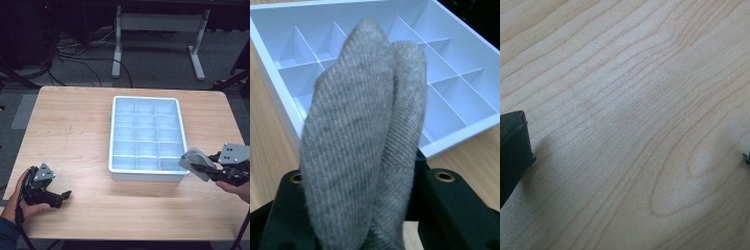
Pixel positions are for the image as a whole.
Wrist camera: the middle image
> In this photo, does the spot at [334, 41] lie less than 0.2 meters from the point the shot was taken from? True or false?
false
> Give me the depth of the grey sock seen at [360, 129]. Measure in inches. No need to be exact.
2
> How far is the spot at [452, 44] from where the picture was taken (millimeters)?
383
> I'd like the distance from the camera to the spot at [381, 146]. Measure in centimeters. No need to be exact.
6
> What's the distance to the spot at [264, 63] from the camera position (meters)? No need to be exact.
0.19
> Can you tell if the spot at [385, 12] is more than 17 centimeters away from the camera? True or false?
true
